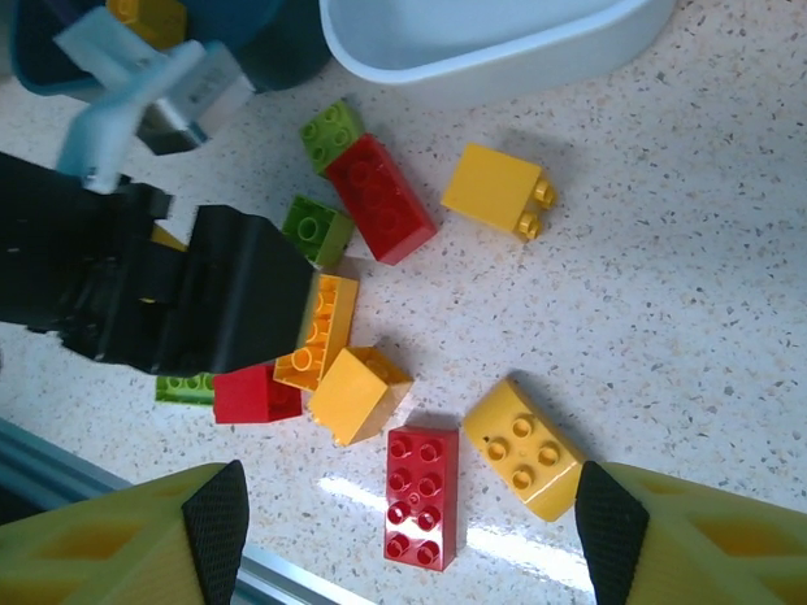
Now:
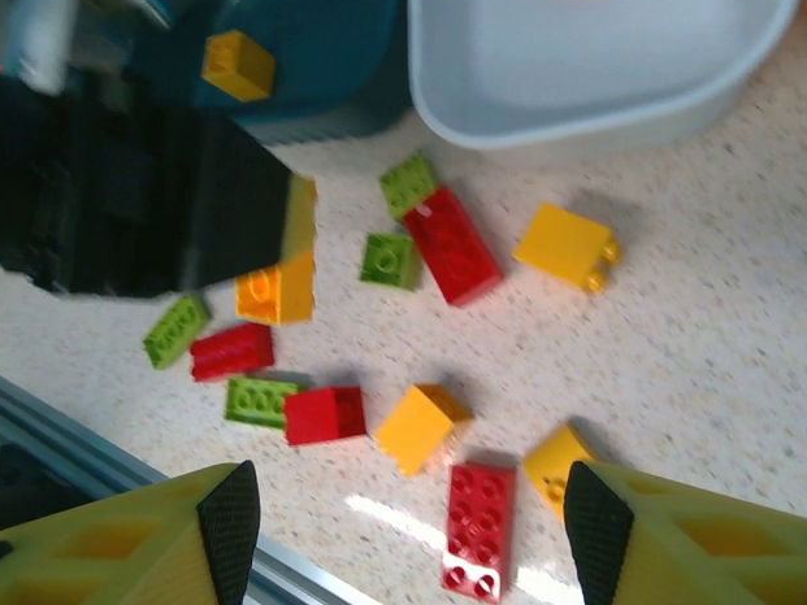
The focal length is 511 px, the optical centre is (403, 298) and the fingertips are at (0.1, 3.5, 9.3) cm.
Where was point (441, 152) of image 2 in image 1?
[365, 99]
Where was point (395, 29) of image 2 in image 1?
out of view
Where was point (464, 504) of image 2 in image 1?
[403, 470]
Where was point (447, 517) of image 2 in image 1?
[387, 485]
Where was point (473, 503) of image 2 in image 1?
[412, 468]
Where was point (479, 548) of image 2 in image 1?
[420, 514]
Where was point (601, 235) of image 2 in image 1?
[531, 176]
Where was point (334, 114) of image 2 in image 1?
[250, 63]
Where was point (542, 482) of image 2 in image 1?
[483, 441]
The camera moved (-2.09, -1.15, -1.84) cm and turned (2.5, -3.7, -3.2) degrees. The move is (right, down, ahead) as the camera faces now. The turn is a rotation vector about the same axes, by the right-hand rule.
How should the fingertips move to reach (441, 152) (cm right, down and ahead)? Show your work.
In image 1: (365, 99)
Lens distortion: small
Corrected for the turn = (365, 99) rotated by (-2.5, 3.7, 3.2) degrees = (409, 124)
Parallax in x = 409 − 441 = -32 px
Pixels from centre = 409 − 403 = 6 px
Depth = (focal length × move right − pixels from centre × move ahead) ÷ parallax = (511 × (-2.09) − 6 × (-1.84)) ÷ (-32) = (-1067.99 − (-11.04)) ÷ (-32) = -1056.95 ÷ (-32) = 33.0 cm
Right of the camera = (x − centre x) × depth ÷ focal length = (441 − 403) × 33.0 ÷ 511 = 2.5 cm
Down from the camera = (y − centre y) × depth ÷ focal length = (152 − 298) × 33.0 ÷ 511 = -9.4 cm
Offset = (right, down, depth) − fingertips = (2.5, -9.4, 33.0) − (0.1, 3.5, 9.3) = (2.4, -12.9, 23.7) cm
Would the fingertips close on that exact spot? no
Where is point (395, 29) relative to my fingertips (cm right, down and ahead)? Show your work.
In image 1: out of view, so can't triangulate
Depth by eye ≈ 27.6 cm
Right of the camera ≈ -0.4 cm
Down from the camera ≈ -14.7 cm
Offset = (right, down, depth) − fingertips = (-0.4, -14.7, 27.6) − (0.1, 3.5, 9.3) = (-0.5, -18.2, 18.3) cm
Would the fingertips close on that exact spot? no
